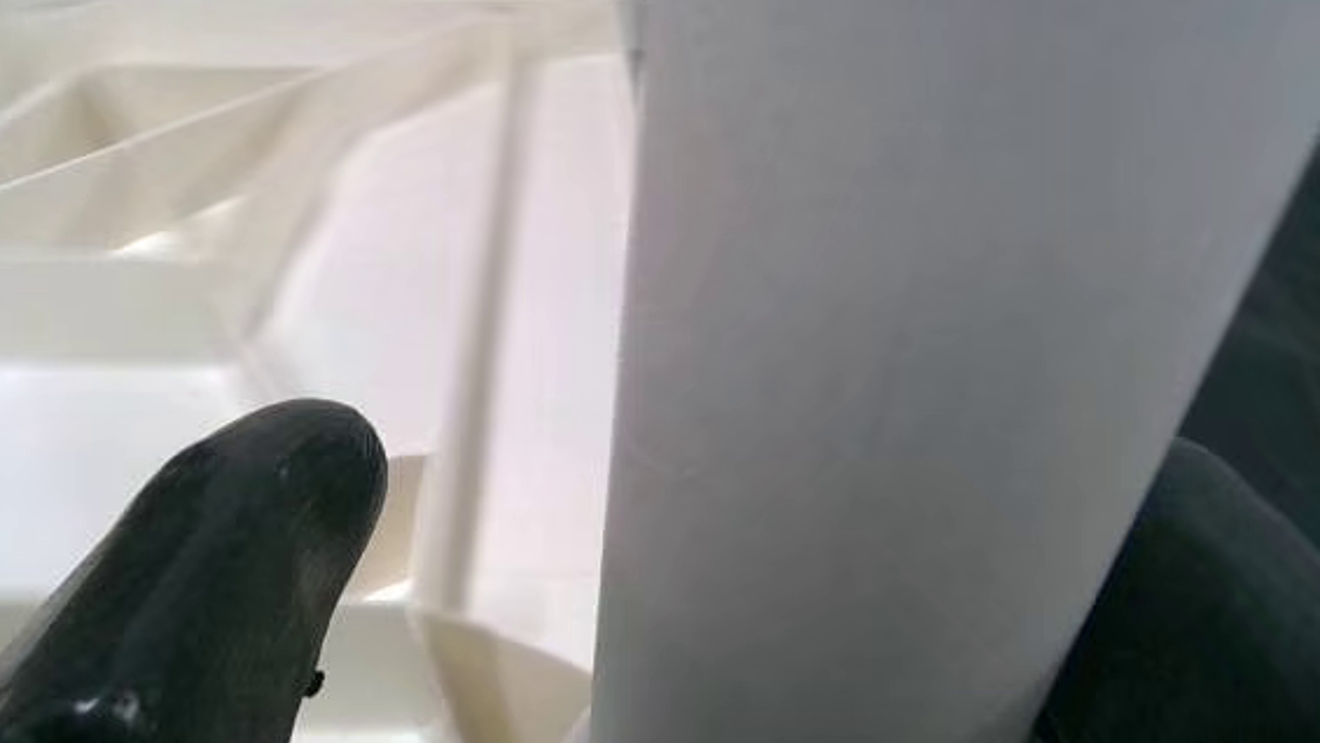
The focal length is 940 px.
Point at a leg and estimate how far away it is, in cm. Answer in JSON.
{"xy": [924, 318], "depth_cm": 5.1}
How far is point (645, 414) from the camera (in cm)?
6.1
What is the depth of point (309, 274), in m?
0.273
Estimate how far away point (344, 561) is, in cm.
8.6
